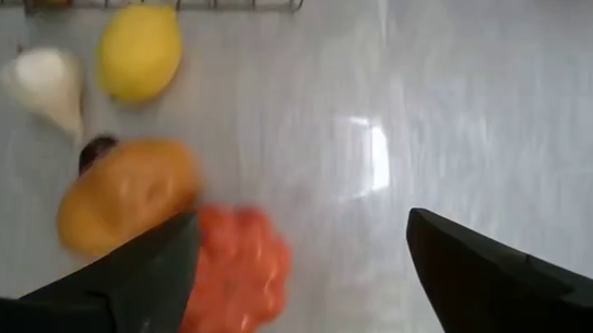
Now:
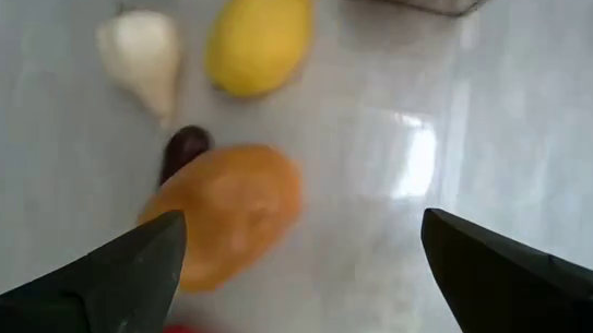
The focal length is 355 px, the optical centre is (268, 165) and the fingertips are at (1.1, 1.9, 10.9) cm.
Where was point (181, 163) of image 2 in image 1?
[90, 165]
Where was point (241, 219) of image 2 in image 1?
[141, 198]
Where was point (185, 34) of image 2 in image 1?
[82, 61]
